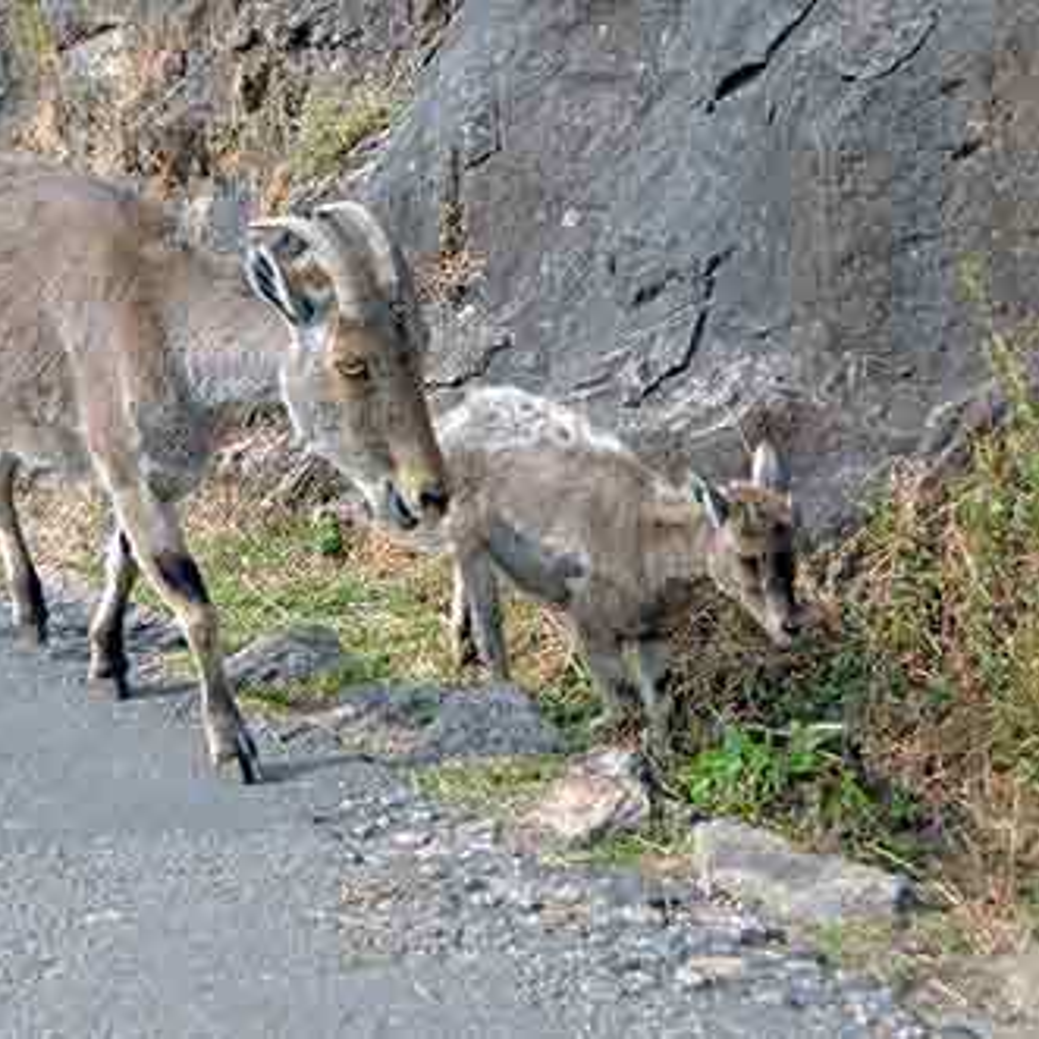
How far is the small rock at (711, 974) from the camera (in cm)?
594.1
